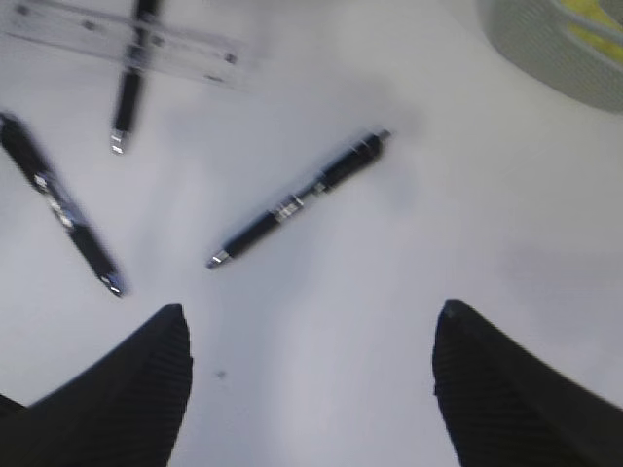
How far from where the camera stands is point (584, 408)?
0.241ft

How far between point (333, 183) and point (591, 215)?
17.8 centimetres

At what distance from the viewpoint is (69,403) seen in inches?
2.97

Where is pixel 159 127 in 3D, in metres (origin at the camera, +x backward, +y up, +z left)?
(-0.320, 0.058, 0.103)

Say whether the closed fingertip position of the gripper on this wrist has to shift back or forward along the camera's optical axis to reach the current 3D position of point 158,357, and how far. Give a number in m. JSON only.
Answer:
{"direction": "back", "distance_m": 0.025}

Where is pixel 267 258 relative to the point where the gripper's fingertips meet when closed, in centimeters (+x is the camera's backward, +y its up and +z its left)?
(-19.8, -0.3, 3.0)

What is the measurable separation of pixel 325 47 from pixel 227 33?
6.7cm

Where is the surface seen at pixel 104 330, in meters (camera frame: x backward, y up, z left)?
(-0.312, -0.075, 0.135)

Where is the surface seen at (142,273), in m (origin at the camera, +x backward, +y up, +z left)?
(-0.315, -0.039, 0.112)

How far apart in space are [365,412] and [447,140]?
191 mm

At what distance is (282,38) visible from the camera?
327 mm

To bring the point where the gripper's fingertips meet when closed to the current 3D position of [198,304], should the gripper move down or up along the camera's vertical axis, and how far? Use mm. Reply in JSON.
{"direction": "down", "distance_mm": 33}

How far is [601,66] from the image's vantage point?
0.847 feet

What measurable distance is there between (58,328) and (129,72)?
0.172m

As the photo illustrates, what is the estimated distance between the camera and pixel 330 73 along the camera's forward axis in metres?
0.327

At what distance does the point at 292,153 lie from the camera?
0.323 meters

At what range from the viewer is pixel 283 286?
1.045ft

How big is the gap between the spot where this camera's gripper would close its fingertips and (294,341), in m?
0.206

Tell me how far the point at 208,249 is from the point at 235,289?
0.104ft

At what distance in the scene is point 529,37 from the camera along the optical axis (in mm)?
279

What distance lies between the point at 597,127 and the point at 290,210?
0.218 metres

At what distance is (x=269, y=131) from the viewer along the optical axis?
323 mm
